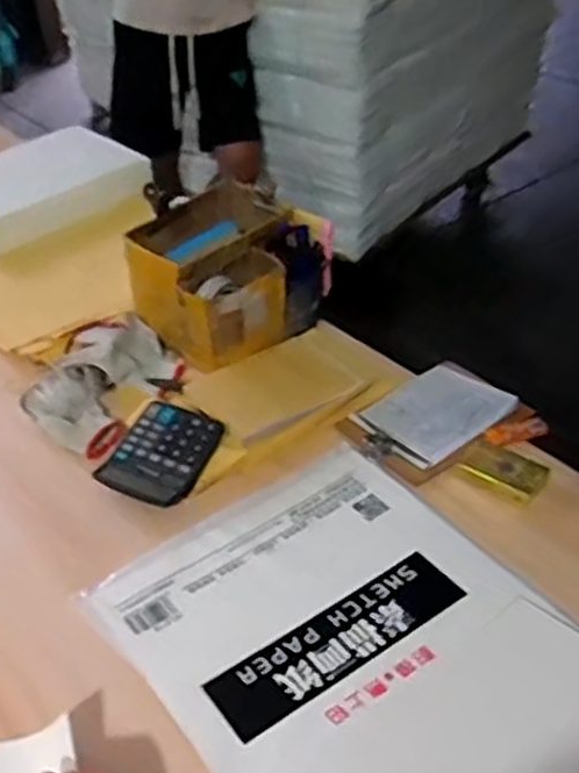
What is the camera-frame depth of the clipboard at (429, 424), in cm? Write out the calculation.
Edges: (341, 429), (519, 401)
Real size across the line of sight: about 22.9 cm
Apparent size = sqrt((519 - 341)^2 + (429 - 401)^2) = 180 px
Focal length: about 780 px
Distance = focal length * real size / apparent size = 780 * 22.9 / 180 = 99.2 cm
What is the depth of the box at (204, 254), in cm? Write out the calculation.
Edges: (212, 187), (211, 371)
Real size across the line of sight: about 27.3 cm
Apparent size = sqrt((212 - 211)^2 + (371 - 187)^2) = 184 px
Distance = focal length * real size / apparent size = 780 * 27.3 / 184 = 115.7 cm
